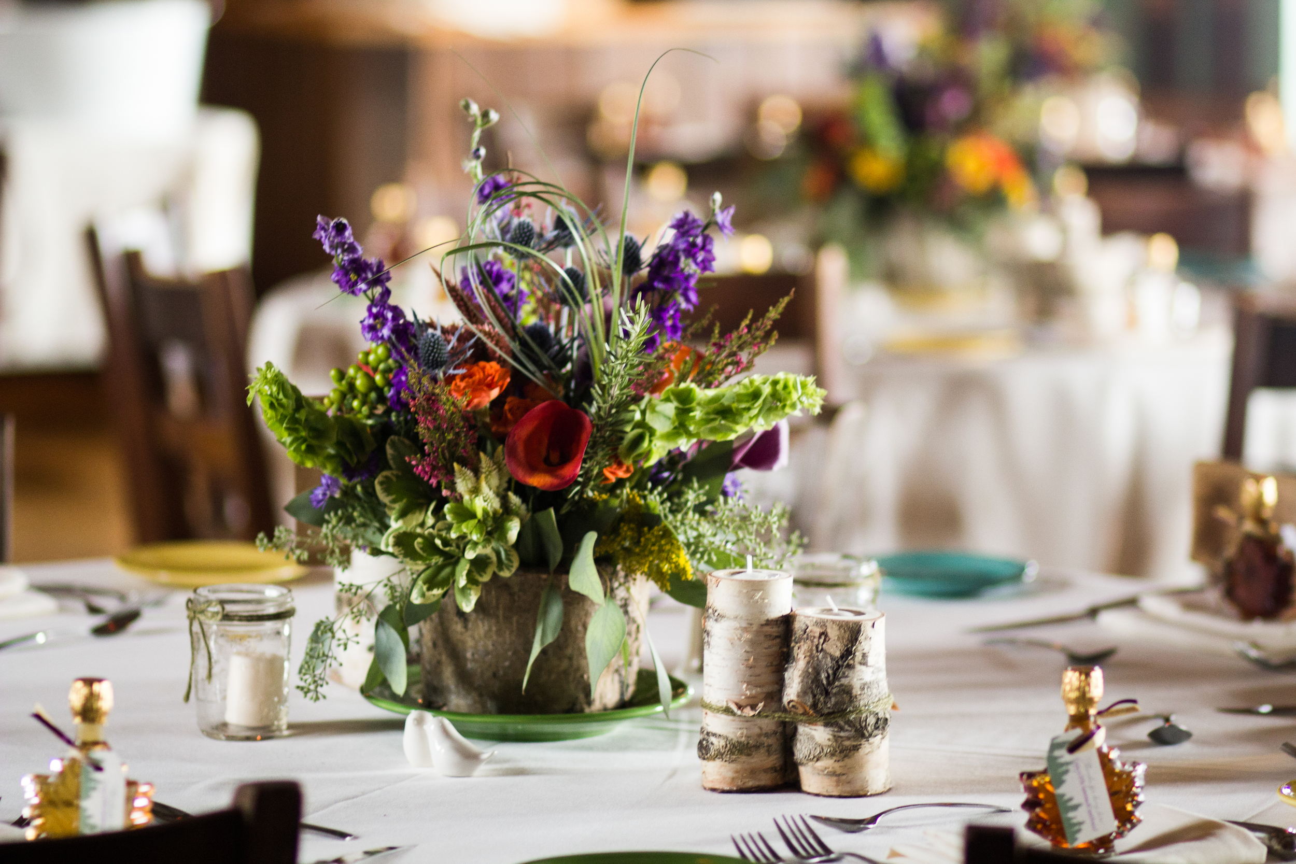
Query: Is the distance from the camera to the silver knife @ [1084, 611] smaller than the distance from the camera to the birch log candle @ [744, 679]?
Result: No
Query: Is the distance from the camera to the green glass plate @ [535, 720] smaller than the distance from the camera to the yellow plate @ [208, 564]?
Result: Yes
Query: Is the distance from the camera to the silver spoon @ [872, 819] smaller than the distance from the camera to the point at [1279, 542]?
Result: Yes
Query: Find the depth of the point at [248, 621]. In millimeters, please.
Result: About 1427 millimeters from the camera.
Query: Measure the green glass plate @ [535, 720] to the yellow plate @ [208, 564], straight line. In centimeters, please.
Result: 60.3 centimeters
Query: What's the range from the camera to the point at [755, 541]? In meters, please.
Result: 1.408 meters from the camera.
